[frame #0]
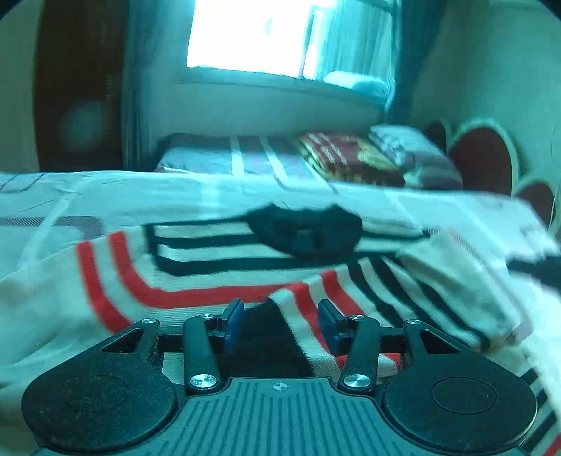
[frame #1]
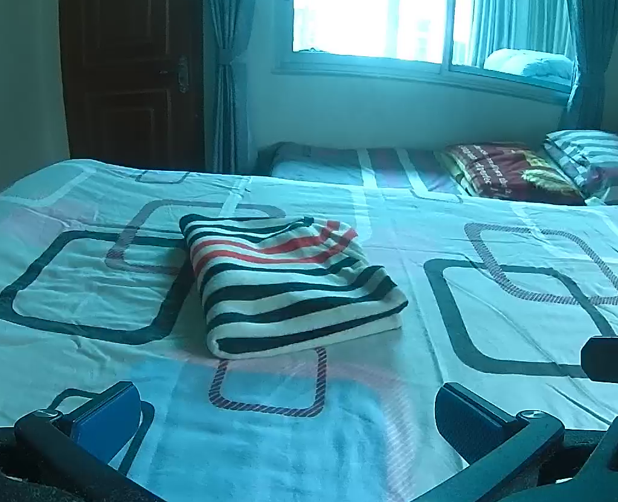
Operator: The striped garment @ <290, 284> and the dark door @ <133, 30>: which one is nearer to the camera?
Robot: striped garment
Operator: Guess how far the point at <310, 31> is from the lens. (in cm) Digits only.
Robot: 215
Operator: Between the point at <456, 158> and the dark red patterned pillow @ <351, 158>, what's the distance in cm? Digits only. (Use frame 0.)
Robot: 101
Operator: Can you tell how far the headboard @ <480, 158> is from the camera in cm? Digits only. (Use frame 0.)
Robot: 137
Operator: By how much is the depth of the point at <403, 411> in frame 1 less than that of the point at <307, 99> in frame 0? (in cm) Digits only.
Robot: 127
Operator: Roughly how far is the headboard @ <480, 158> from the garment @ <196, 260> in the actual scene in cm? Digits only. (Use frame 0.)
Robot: 196
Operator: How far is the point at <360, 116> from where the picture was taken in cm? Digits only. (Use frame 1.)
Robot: 221
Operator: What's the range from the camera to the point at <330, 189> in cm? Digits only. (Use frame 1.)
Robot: 89
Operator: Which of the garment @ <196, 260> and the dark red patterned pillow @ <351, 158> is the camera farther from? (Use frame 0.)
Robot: dark red patterned pillow
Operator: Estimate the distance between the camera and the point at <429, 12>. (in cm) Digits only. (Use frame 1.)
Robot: 210
